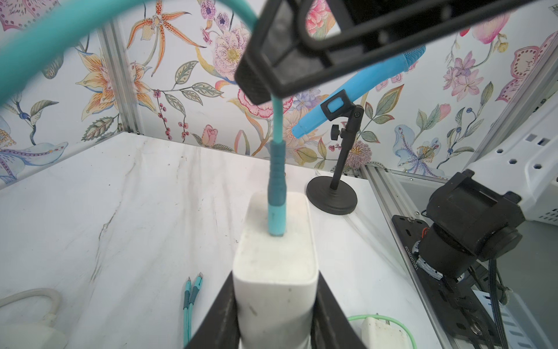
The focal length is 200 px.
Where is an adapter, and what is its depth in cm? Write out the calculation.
Pixel: (276, 256)
Endpoints: (232, 270), (318, 270)
Size in pixels = 318 - 232 = 86 px
Real size ≈ 3.0 cm
Distance from the camera = focal length × real size / size in pixels = 200 × 3.0 / 86 = 7.0 cm
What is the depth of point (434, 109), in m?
0.50
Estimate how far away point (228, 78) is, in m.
0.54
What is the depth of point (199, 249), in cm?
29.6
